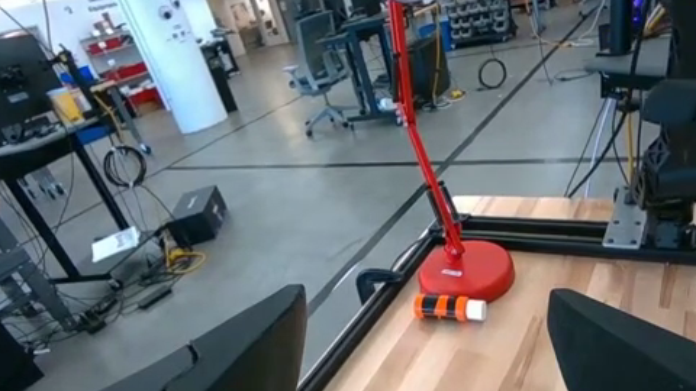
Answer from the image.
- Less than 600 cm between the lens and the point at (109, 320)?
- Yes
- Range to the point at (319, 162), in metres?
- About 4.039 m from the camera.
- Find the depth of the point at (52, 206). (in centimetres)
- Looks like 443.5 cm.
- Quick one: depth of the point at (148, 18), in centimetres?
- About 545.9 cm.
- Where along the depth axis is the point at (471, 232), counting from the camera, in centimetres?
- It's about 81.7 cm away.
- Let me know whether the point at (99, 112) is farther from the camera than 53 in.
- Yes
